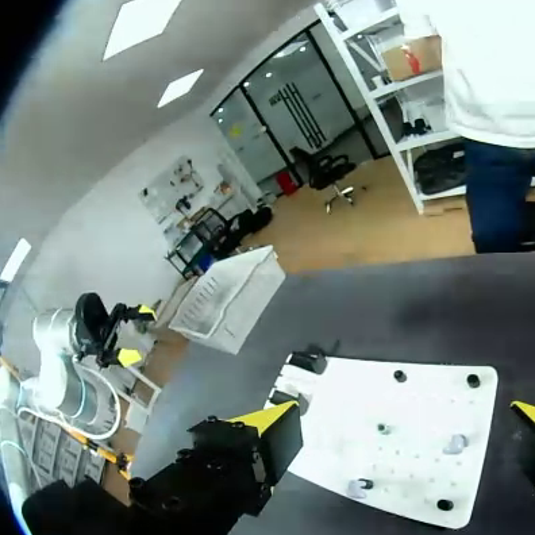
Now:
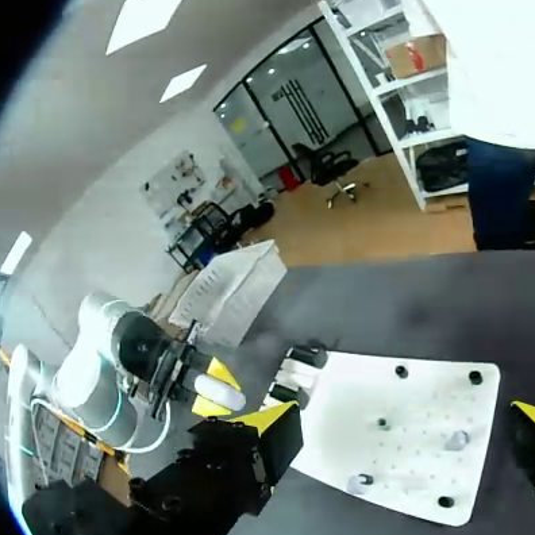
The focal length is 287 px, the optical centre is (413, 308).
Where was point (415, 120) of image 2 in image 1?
[412, 123]
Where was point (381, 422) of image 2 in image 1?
[380, 426]
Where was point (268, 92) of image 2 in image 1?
[265, 96]
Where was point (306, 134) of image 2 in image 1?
[303, 138]
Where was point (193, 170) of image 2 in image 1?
[191, 176]
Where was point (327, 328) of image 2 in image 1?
[326, 334]
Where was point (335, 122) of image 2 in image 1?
[332, 125]
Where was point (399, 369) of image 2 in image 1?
[397, 373]
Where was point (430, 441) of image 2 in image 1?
[428, 444]
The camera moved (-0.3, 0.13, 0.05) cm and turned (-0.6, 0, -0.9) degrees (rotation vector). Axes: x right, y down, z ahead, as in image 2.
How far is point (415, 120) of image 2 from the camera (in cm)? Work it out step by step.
Same point in image 1: (412, 123)
Lens distortion: too large to triangulate
Depth ~ 165.9 cm
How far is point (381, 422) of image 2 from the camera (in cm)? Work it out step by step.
Same point in image 1: (380, 426)
Lens distortion: too large to triangulate
Depth ~ 26.6 cm
